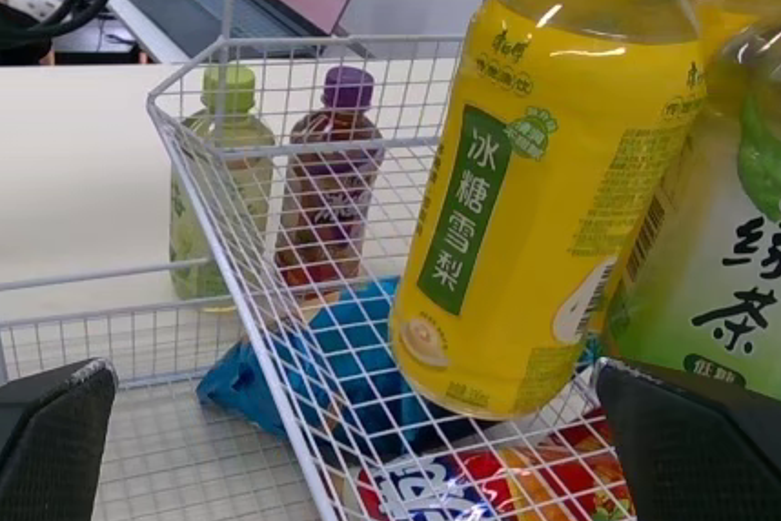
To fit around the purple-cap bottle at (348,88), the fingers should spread 1.1 inches.
